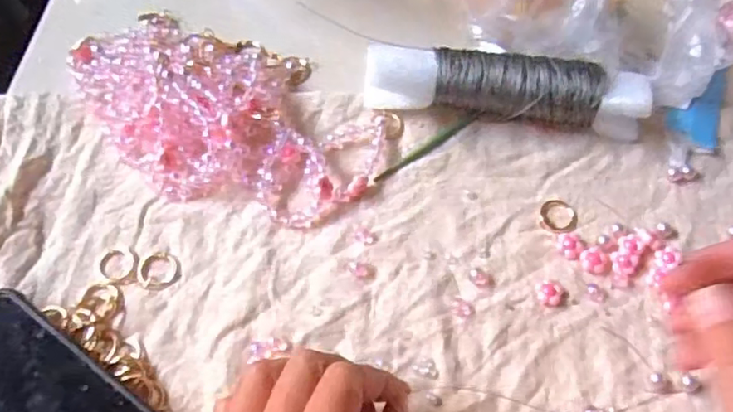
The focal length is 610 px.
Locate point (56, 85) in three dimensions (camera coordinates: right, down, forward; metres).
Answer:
(-0.212, -0.082, 0.443)

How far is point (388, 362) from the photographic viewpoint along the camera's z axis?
0.337 metres

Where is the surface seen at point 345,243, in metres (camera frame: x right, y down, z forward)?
(-0.012, 0.023, 0.374)

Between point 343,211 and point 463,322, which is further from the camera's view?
point 343,211

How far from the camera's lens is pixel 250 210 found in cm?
38.5

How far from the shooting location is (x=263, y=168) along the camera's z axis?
38.7 centimetres

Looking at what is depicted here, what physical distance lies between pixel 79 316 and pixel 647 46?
40.9cm

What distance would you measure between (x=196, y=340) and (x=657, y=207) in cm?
28.8

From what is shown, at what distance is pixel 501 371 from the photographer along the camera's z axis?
1.090 feet

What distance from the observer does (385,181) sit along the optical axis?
0.395m

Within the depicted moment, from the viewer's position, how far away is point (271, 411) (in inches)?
10.53

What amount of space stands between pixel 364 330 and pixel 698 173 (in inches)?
9.16

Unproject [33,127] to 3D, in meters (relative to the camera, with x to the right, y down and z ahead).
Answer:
(-0.217, -0.051, 0.423)

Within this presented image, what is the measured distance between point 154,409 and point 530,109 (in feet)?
0.909

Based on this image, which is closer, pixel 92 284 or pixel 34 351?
pixel 34 351

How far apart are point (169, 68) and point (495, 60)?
8.03 inches

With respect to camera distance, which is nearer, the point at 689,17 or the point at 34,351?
the point at 34,351

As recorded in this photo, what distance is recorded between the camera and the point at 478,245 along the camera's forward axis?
36.9cm

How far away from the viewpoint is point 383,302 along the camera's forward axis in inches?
14.02

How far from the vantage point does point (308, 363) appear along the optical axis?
27.7cm

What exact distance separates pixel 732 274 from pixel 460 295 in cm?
16.3
